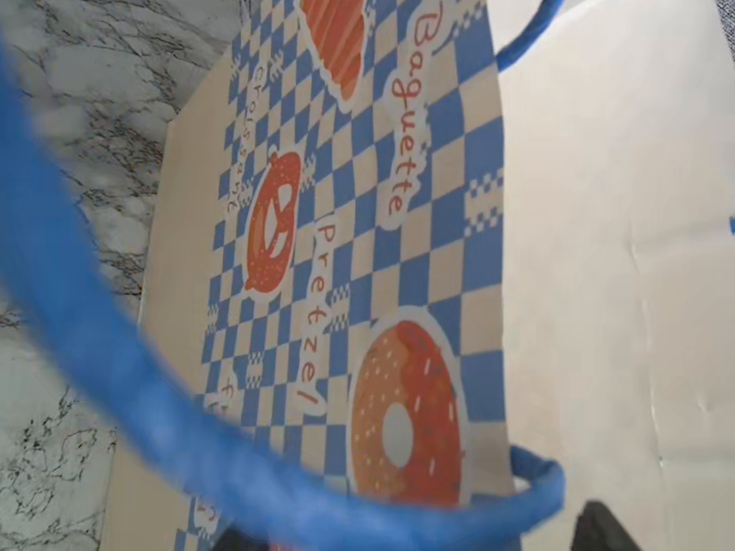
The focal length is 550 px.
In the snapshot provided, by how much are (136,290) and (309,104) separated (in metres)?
0.213

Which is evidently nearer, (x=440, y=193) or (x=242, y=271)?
(x=440, y=193)

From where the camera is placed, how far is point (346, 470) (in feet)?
0.369

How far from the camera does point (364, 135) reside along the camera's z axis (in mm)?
124

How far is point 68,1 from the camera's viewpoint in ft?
1.065

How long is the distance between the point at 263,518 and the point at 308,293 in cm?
6.7

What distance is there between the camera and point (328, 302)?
129 mm

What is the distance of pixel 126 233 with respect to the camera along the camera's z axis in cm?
32.5

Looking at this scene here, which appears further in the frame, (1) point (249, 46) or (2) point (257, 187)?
(1) point (249, 46)

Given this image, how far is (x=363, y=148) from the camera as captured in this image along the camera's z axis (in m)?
0.123

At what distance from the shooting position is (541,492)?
0.082 metres

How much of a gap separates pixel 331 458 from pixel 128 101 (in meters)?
0.289

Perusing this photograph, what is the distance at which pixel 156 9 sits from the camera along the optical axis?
350 millimetres

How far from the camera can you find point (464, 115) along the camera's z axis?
0.095 meters

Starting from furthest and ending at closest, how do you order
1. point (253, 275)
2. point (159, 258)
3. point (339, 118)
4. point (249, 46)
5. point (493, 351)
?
point (159, 258) > point (249, 46) > point (253, 275) > point (339, 118) > point (493, 351)

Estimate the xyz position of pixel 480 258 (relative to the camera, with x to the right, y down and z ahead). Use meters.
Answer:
(0.019, -0.003, 0.088)

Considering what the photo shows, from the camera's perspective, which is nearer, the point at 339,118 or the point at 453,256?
the point at 453,256

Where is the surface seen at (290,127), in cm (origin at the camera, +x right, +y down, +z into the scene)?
(-2.2, -4.1, 16.0)

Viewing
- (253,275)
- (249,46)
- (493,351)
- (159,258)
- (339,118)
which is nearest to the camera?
(493,351)

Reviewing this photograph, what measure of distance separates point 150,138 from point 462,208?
0.964 feet

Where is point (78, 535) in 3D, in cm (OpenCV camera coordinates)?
(-14.1, 11.8, 29.8)

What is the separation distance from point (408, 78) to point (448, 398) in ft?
0.200

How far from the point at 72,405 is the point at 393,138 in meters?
0.260
